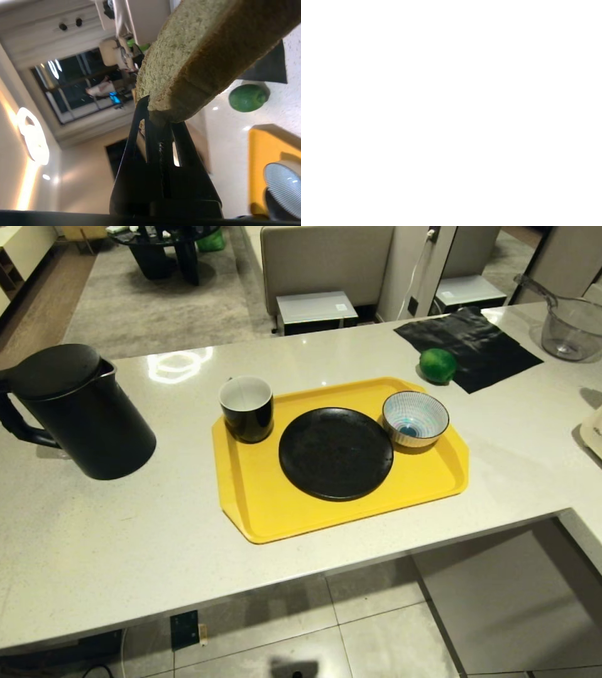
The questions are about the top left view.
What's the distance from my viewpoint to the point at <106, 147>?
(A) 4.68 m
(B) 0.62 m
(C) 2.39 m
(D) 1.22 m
(A)
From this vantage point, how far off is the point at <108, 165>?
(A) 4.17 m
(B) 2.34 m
(A)
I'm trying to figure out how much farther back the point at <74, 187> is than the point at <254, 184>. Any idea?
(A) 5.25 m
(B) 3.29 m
(B)
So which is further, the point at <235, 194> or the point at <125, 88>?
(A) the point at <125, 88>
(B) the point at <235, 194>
(A)
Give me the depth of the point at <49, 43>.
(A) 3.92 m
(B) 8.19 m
(A)
